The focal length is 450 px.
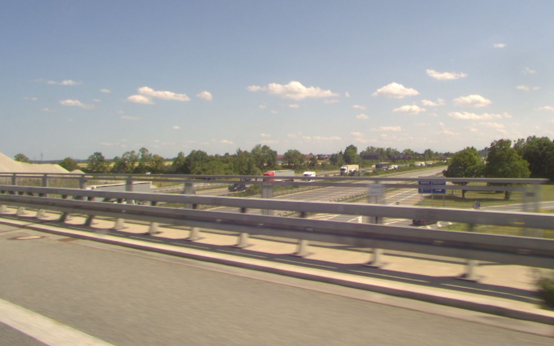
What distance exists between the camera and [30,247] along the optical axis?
8979 mm

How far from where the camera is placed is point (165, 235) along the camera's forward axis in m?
9.43

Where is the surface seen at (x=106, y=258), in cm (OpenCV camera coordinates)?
(-281, 135, 785)

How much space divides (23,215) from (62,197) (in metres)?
2.34

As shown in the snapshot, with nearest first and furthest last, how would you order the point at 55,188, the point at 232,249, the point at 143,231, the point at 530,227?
the point at 530,227, the point at 232,249, the point at 143,231, the point at 55,188

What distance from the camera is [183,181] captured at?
10.6 meters

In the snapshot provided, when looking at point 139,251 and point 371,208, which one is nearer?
point 371,208

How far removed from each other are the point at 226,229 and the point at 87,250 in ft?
8.88

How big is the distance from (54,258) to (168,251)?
1853mm

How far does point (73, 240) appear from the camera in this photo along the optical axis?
9.87 meters

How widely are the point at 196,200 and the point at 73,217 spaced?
5784mm

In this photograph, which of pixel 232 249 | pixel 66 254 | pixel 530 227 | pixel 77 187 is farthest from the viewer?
pixel 77 187

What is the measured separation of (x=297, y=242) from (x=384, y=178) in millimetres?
1940

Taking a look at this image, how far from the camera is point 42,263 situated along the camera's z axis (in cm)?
754

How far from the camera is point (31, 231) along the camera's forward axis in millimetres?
11354

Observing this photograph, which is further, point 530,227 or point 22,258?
point 22,258

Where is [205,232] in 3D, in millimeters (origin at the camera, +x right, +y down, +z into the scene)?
(-1437, 1177, 9426)

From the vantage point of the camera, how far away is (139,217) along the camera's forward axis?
9512 millimetres

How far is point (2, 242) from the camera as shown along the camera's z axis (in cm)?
965

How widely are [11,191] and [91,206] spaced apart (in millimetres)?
5396

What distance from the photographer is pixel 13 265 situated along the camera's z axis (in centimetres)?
740

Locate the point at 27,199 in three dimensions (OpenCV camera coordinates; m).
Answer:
(-6.81, 0.68, 13.20)

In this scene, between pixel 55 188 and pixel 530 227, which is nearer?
pixel 530 227
